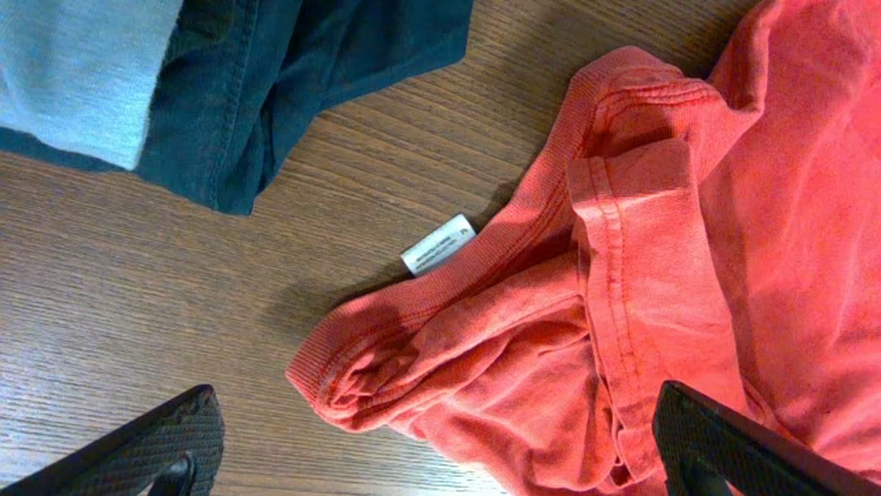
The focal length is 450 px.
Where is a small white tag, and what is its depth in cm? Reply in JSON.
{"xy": [442, 243], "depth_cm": 20.0}
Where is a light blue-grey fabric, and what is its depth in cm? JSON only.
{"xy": [80, 46], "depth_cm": 9.8}
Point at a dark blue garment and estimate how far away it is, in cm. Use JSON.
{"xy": [307, 54], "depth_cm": 14.5}
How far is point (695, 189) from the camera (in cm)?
15.6
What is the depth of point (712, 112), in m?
0.171
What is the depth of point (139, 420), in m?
0.076
